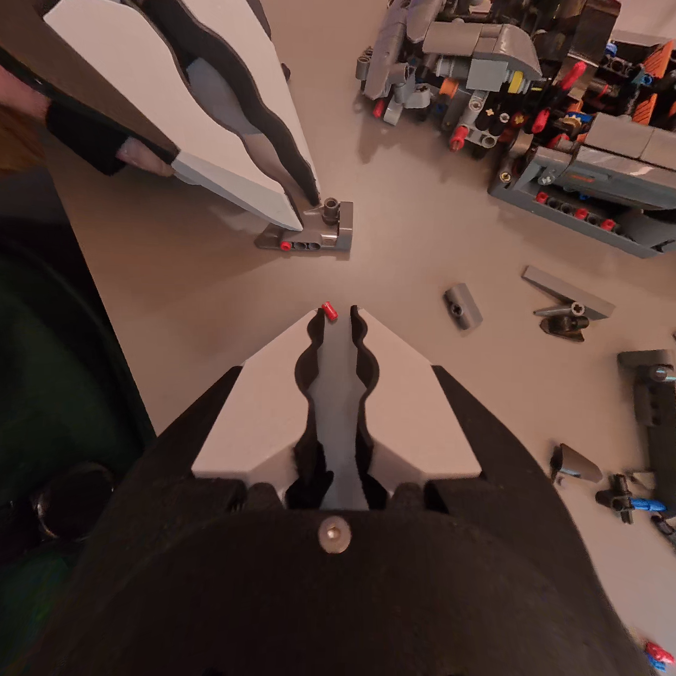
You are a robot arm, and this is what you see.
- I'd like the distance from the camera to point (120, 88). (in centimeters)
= 9
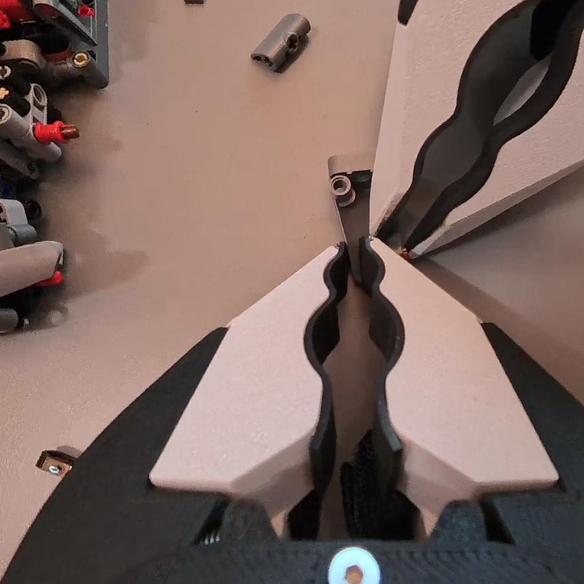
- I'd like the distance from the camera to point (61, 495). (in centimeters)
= 7
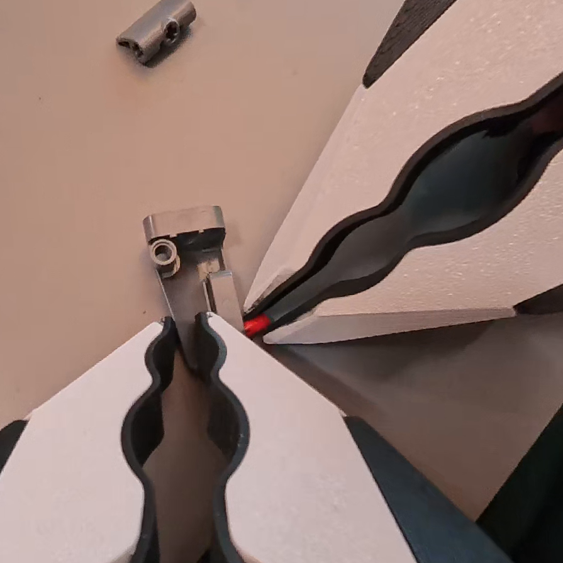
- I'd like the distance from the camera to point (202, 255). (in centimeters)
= 16
